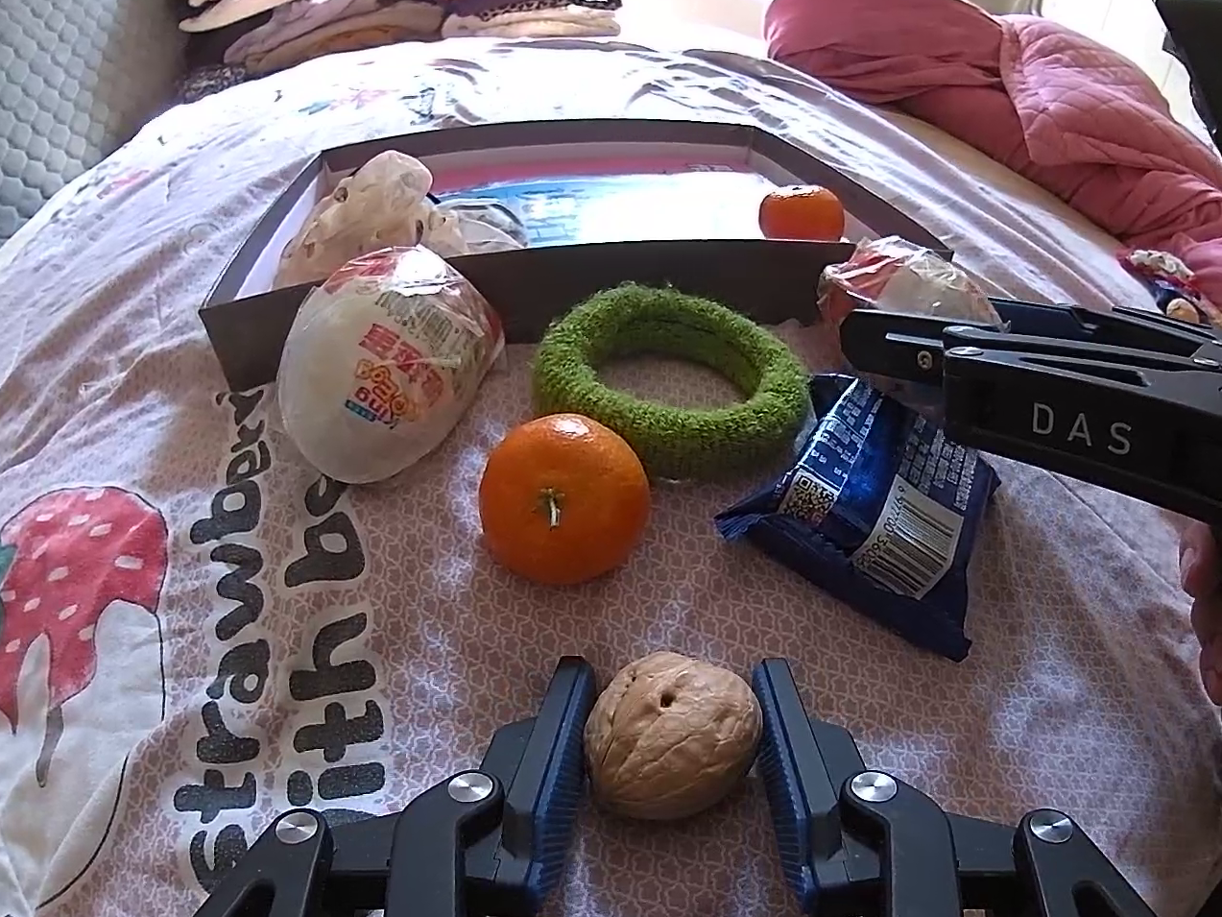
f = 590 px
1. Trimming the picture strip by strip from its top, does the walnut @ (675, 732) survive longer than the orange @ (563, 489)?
yes
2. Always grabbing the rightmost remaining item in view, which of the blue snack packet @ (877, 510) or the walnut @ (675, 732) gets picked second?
the walnut
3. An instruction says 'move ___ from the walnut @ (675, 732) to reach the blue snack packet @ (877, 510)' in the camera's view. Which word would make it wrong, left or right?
left
